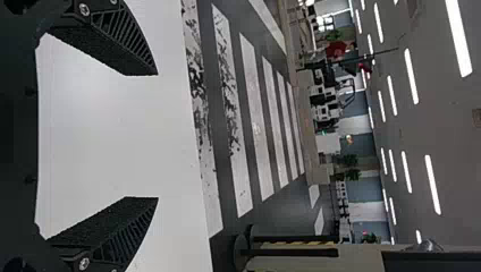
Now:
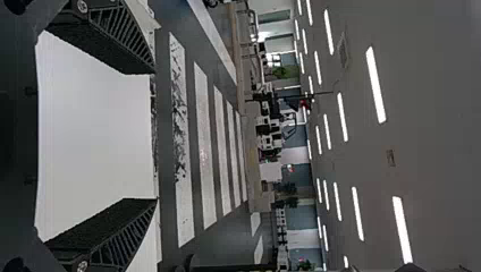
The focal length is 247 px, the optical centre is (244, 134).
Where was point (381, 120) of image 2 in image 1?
[465, 73]
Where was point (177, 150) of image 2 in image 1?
[229, 124]
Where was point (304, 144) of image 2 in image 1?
[365, 112]
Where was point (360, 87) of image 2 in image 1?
[434, 38]
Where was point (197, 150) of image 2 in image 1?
[250, 123]
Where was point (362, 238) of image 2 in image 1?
[438, 210]
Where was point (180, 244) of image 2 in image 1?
[240, 214]
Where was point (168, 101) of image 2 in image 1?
[216, 75]
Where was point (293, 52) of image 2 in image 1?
[347, 11]
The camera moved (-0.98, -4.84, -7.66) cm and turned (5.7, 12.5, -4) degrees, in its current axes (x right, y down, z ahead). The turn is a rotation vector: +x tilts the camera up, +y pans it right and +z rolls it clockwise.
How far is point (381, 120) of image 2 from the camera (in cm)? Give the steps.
Match in image 1: (465, 73)
Lens distortion: small
Without the rotation = (465, 73) rotated by (-5.7, -12.5, 4) degrees = (383, 117)
Shift in y = 117 - 120 = -3 px, too small to triangulate
Estimated depth ~ 389.8 cm
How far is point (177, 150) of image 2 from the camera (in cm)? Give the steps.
Match in image 1: (229, 124)
Lens distortion: small
Without the rotation = (229, 124) rotated by (-5.7, -12.5, 4) degrees = (173, 146)
Shift in x = 173 - 177 = -4 px, too small to triangulate
Estimated depth ~ 255.8 cm
